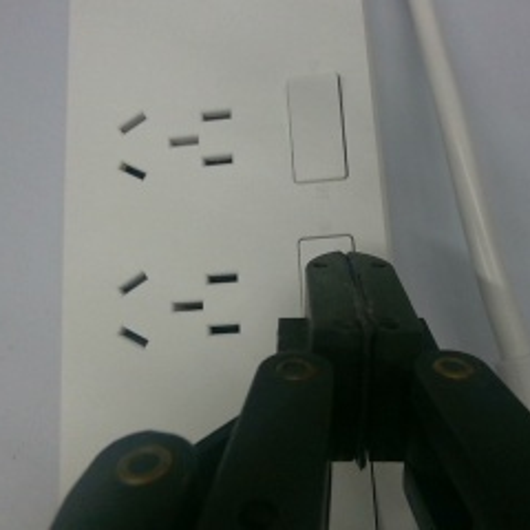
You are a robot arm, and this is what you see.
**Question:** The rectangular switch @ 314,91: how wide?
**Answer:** approximately 1.3 centimeters

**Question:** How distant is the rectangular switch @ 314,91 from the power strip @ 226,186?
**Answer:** approximately 3.4 centimeters

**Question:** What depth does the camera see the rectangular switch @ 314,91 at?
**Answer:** approximately 12.5 centimeters

